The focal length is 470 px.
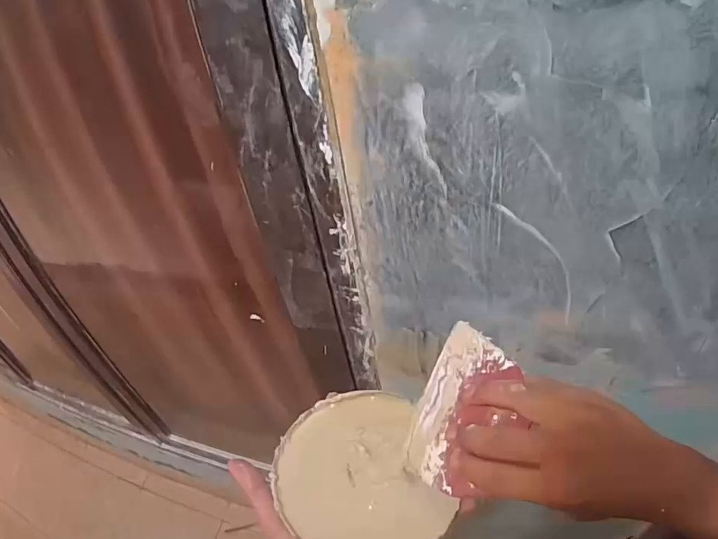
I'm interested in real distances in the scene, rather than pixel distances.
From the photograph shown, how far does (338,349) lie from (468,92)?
397 mm

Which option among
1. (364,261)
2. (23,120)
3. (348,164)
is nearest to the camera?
(348,164)

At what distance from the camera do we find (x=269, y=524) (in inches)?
12.67

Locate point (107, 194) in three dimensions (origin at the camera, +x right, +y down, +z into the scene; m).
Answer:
(-0.535, -0.169, 0.883)

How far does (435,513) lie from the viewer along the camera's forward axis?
1.040 ft

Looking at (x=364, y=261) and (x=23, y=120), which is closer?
(x=364, y=261)

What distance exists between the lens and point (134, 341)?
1.193 metres

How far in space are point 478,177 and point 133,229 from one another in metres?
0.825

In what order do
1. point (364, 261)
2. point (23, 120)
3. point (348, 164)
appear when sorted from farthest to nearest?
point (23, 120), point (364, 261), point (348, 164)

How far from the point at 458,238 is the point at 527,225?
0.066m

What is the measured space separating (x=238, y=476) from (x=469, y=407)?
0.636ft

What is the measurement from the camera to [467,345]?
1.110 feet

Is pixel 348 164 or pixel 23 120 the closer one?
pixel 348 164

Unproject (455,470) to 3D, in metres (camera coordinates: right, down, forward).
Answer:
(0.065, 0.136, 0.290)

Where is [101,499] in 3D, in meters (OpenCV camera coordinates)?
(-1.046, 0.893, 1.486)

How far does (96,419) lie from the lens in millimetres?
1336

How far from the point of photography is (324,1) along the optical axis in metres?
0.301

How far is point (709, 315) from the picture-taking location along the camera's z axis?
1.228 ft

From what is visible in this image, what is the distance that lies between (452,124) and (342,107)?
89 mm

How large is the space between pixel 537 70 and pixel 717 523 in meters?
0.341

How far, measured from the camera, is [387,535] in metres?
0.309

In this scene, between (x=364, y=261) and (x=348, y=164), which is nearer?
(x=348, y=164)

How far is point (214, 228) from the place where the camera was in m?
0.927
